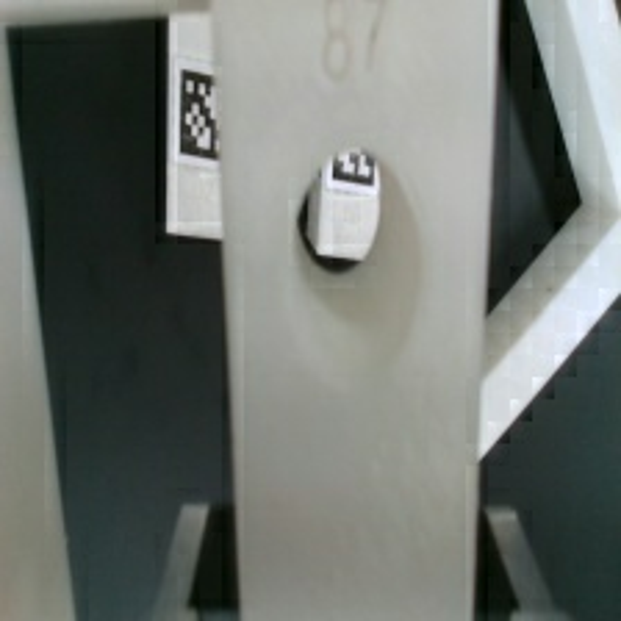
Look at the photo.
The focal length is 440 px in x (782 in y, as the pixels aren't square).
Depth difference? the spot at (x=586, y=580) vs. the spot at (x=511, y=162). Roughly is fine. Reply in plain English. About 40 mm further away.
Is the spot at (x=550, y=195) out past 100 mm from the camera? Yep.
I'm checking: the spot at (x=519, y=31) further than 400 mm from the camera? Nope.
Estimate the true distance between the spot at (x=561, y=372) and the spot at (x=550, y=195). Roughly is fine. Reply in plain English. 60 mm
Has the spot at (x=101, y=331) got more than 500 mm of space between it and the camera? Nope.
